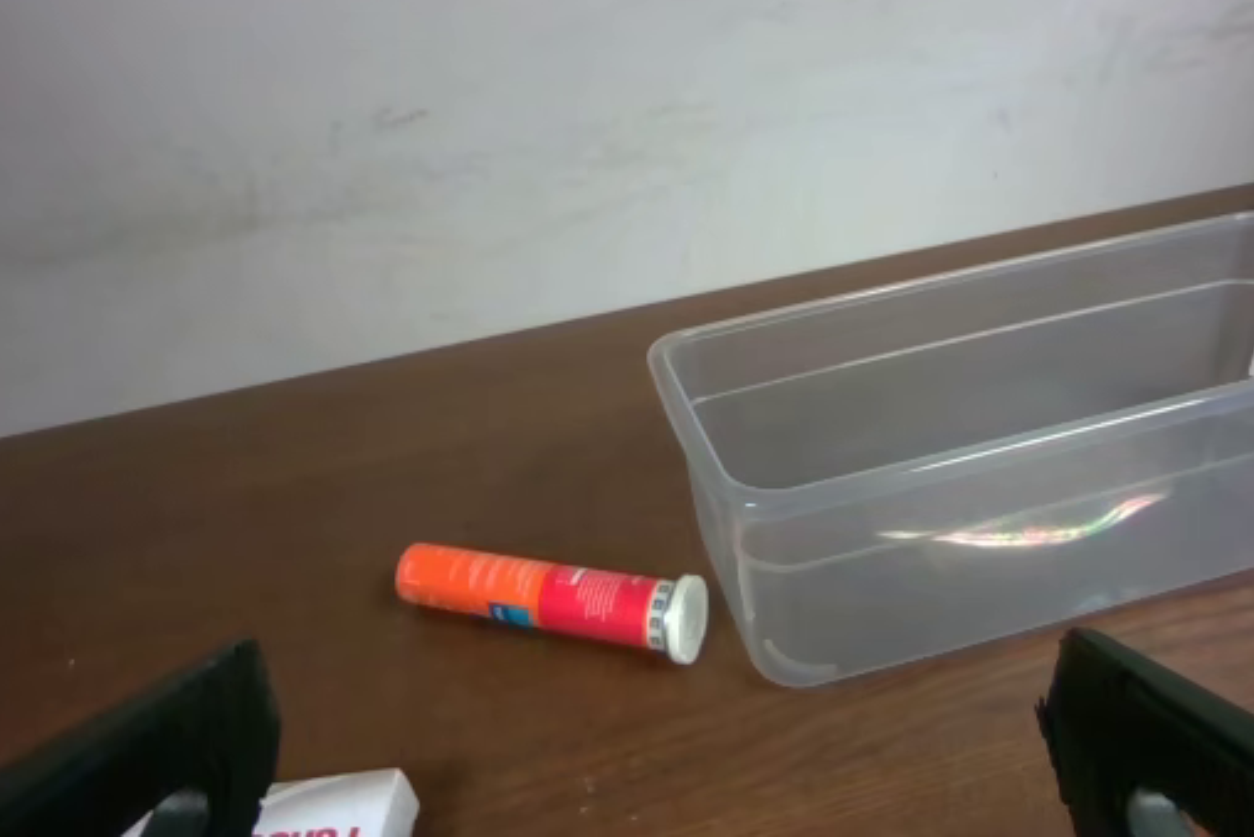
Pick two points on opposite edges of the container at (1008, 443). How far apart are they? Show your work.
True span: about 16.3 cm
Opposite edges: (1039, 254), (1117, 604)
Span in the image = sqrt((1117 - 1039)^2 + (604 - 254)^2) = 359 px
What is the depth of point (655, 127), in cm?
59.2
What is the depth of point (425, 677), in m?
0.332
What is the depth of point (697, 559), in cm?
37.5
